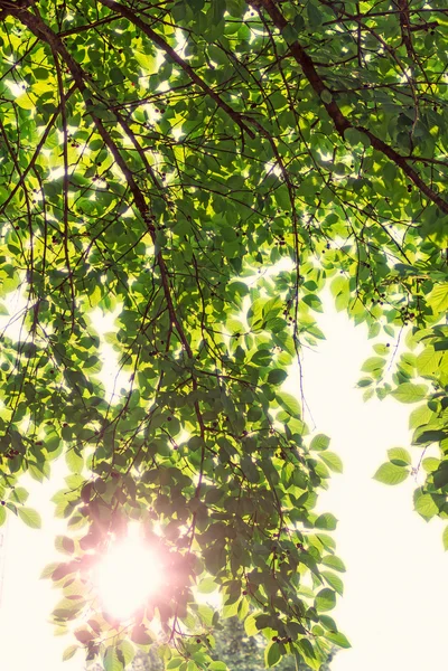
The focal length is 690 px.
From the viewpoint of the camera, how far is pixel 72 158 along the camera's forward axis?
3855 mm

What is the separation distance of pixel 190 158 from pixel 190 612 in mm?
2196

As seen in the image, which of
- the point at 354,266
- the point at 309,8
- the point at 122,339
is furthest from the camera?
the point at 354,266

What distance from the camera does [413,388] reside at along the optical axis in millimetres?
2246

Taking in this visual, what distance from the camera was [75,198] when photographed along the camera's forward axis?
151 inches

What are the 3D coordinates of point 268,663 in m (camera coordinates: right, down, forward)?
(0.16, 1.22, 2.56)

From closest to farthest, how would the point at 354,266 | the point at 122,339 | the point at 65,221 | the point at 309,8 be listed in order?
the point at 309,8
the point at 65,221
the point at 122,339
the point at 354,266

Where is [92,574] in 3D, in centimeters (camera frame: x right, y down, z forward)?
(-48, 87, 253)

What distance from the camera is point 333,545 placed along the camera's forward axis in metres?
2.90

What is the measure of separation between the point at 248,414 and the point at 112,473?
1.85 ft

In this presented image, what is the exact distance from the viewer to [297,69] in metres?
2.44

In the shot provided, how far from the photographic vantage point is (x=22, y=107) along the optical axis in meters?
3.72

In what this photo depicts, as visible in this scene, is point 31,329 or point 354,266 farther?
point 354,266

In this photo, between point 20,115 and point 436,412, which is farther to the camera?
point 20,115

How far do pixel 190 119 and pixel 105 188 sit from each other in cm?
56

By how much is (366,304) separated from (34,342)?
2.02 m

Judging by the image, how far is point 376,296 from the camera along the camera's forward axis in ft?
13.8

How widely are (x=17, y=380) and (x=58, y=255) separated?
774 millimetres

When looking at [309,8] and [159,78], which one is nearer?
[309,8]

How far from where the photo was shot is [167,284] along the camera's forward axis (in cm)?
294

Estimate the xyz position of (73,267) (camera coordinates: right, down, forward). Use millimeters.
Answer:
(-721, -324, 3314)

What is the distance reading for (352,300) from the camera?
4.25m

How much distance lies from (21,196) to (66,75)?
0.70 metres
